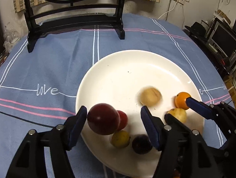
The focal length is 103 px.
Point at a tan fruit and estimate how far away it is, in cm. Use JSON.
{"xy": [150, 96], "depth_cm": 16.3}
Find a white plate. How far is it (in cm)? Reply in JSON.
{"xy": [130, 68], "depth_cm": 23.0}
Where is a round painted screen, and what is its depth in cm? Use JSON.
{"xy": [73, 16], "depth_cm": 30.3}
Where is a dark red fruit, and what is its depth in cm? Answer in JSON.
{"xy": [103, 119], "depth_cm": 10.5}
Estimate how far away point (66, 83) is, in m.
0.200
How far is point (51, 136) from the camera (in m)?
0.060
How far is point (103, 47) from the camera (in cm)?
29.3
